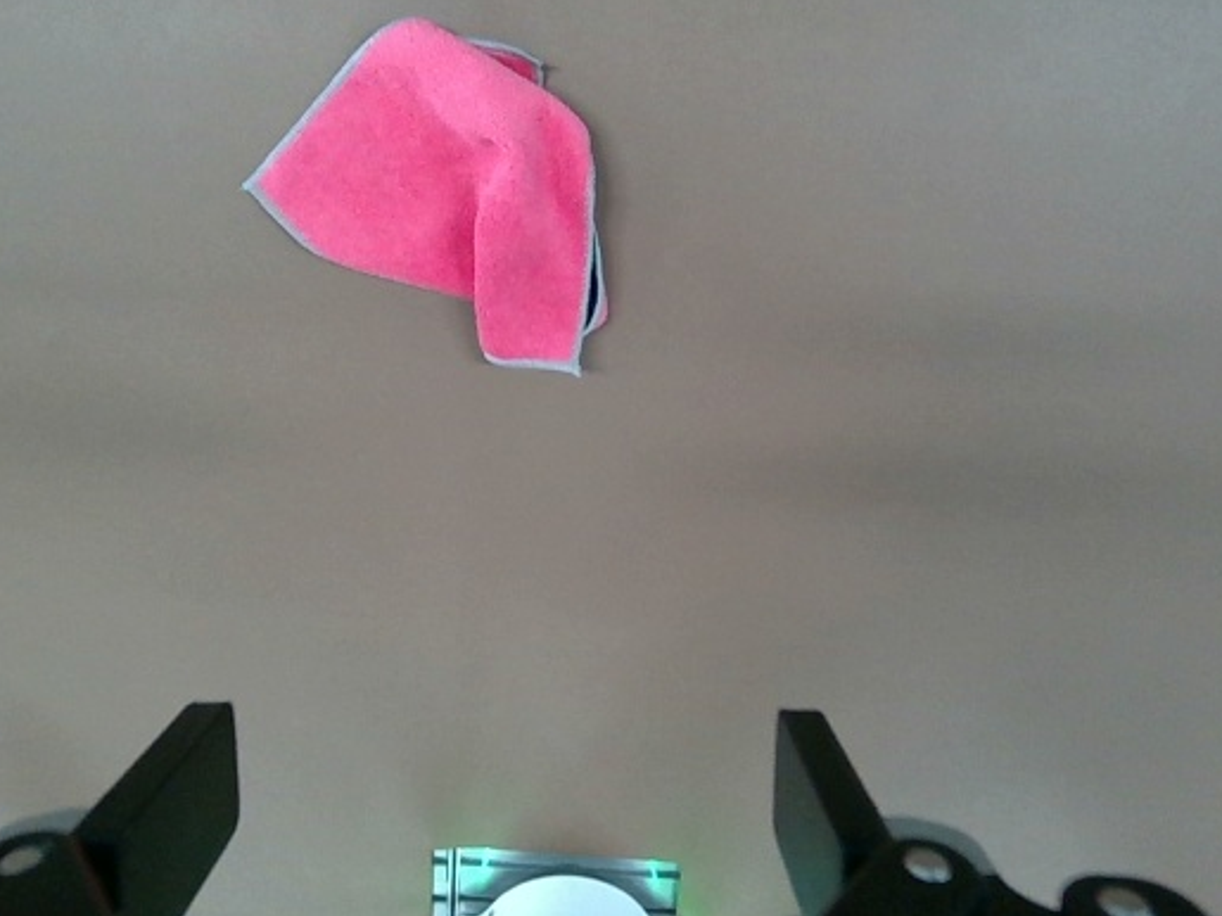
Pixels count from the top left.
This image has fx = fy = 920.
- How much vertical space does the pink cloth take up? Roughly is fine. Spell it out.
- Three centimetres
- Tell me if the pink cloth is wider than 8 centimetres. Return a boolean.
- True
